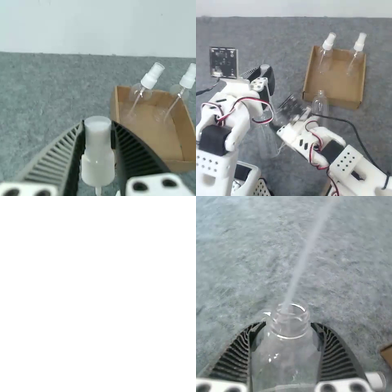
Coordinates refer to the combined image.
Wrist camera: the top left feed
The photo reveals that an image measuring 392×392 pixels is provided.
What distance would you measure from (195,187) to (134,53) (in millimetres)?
373

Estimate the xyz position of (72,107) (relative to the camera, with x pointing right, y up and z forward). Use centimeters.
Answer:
(-5.3, -2.0, 38.9)

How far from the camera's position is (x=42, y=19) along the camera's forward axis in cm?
43.2

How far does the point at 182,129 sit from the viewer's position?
375mm

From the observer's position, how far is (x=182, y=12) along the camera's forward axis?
0.471 m

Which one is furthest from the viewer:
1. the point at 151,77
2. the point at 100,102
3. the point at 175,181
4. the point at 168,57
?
the point at 168,57

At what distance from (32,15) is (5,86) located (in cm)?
16.8

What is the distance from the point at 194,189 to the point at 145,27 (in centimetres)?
39.2

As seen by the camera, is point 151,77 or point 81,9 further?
point 81,9

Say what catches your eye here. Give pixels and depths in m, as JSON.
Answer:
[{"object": "box", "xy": [186, 135], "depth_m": 0.364}]

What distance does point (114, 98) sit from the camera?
378 mm

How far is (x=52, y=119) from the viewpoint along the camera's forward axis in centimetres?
36.6

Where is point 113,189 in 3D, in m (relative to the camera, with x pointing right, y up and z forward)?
(0.026, -0.148, 0.298)

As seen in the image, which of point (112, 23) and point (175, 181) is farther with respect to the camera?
point (112, 23)

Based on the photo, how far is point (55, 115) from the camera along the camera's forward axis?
1.220ft

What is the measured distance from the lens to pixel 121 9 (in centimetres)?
44.3

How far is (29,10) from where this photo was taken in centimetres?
41.5

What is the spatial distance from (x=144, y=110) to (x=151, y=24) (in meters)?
0.235
